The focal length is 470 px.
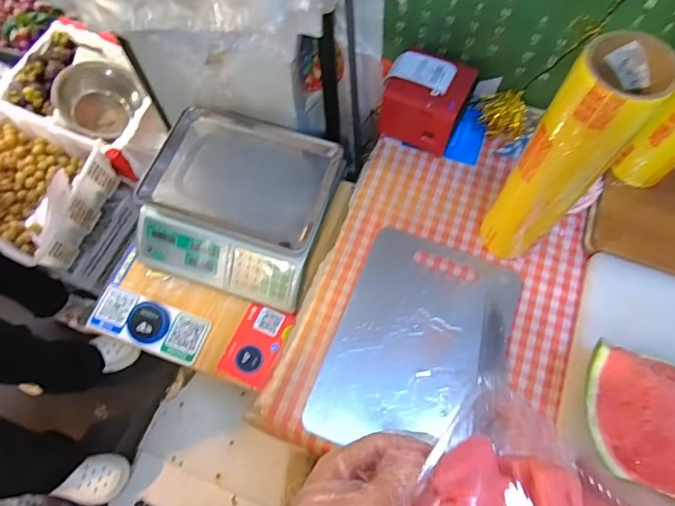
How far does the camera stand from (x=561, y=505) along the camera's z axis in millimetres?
294

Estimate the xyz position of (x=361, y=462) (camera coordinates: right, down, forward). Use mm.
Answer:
(18, 158, 353)

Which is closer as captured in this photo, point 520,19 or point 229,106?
point 520,19

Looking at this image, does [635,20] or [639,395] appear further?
[635,20]

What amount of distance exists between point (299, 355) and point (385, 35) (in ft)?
1.851

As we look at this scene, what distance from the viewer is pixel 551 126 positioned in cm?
50.8

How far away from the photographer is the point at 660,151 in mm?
685

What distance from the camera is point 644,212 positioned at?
2.486 feet

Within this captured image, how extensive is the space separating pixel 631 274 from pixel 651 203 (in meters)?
0.147

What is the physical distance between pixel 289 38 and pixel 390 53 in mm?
253

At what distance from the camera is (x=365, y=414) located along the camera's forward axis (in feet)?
2.149

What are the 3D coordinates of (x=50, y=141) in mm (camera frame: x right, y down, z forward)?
(-831, -324, 1332)

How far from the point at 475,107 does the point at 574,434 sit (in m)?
0.549

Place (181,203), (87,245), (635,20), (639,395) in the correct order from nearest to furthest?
(639,395) → (635,20) → (181,203) → (87,245)

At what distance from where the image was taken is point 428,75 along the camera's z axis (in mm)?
752

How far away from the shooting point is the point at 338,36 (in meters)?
0.840

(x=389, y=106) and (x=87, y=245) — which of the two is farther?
(x=87, y=245)

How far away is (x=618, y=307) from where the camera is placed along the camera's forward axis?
0.691 m

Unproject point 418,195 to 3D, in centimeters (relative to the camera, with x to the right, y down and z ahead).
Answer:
(14.1, -10.0, 80.8)

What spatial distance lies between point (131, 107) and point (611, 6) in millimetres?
1304

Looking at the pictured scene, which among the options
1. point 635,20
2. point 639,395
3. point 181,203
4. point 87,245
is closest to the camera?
point 639,395

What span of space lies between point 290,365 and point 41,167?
43.35 inches

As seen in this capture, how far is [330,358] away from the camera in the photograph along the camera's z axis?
0.689 meters
